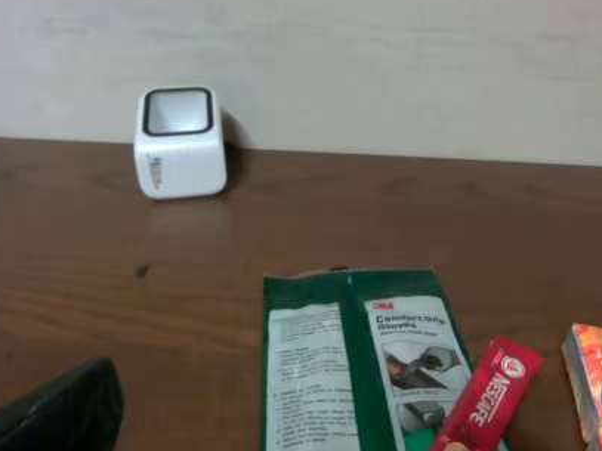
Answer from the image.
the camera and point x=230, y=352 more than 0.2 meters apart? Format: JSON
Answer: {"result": true}
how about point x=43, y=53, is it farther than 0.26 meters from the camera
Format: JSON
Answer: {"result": true}
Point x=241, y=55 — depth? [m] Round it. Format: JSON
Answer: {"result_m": 0.57}
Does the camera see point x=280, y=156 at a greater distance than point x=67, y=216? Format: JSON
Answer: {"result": true}
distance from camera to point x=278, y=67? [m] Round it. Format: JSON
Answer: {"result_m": 0.57}
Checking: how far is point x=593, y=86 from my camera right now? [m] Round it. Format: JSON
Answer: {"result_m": 0.51}
